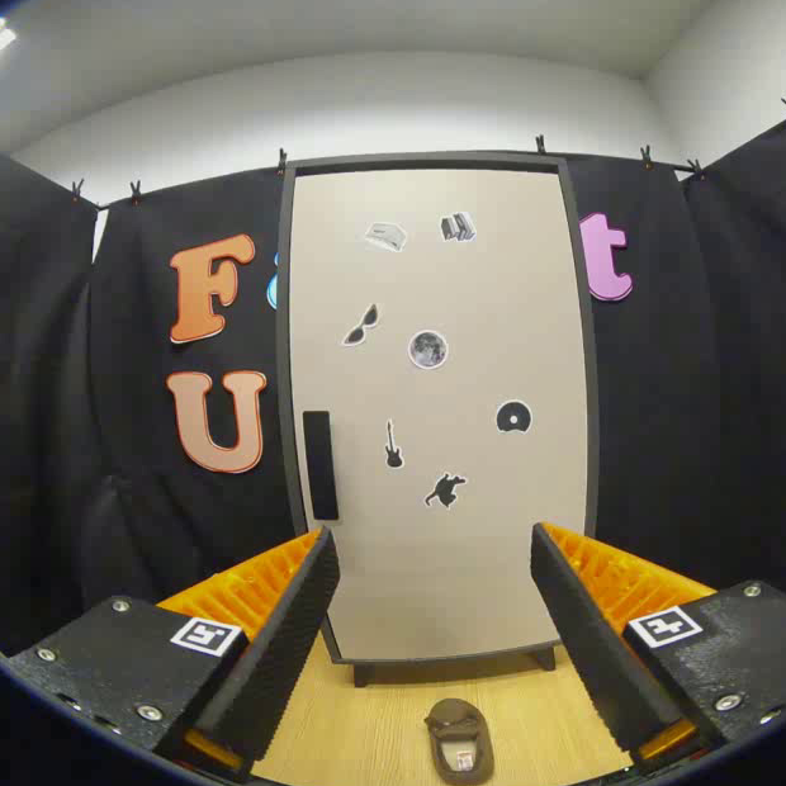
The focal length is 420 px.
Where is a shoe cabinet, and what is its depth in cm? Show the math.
Pixel: (443, 547)
Edges: (294, 414), (596, 402)
Size in the image = sqrt((596 - 294)**2 + (414 - 402)**2) = 302 px
Actual size ~ 34.0 cm
Depth = focal length * actual size / size in the image = 420 * 34.0 / 302 = 47.3 cm
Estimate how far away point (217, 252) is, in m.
1.00
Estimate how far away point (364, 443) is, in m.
0.44
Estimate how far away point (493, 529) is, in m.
0.44
